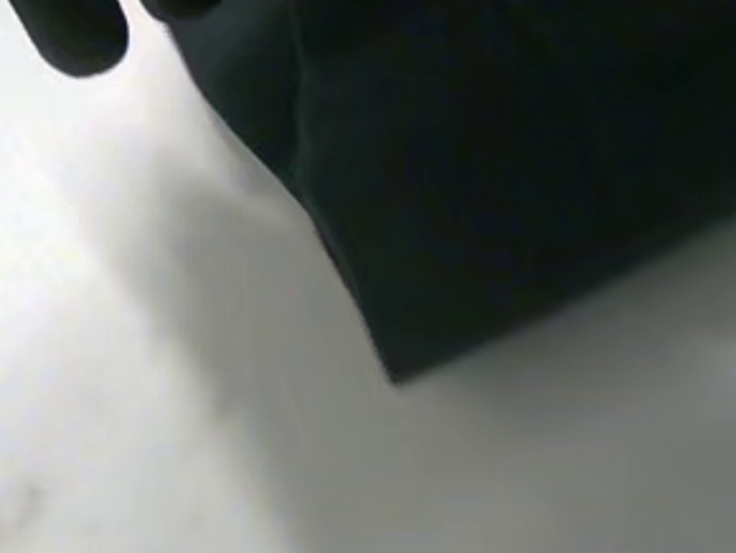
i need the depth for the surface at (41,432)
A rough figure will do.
7 in from the camera.

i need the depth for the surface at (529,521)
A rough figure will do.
5 in from the camera.

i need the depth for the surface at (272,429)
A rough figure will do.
6 in from the camera.

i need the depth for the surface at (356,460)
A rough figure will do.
6 in from the camera.

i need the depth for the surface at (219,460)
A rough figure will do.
7 in from the camera.

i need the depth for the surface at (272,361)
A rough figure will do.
7 in from the camera.

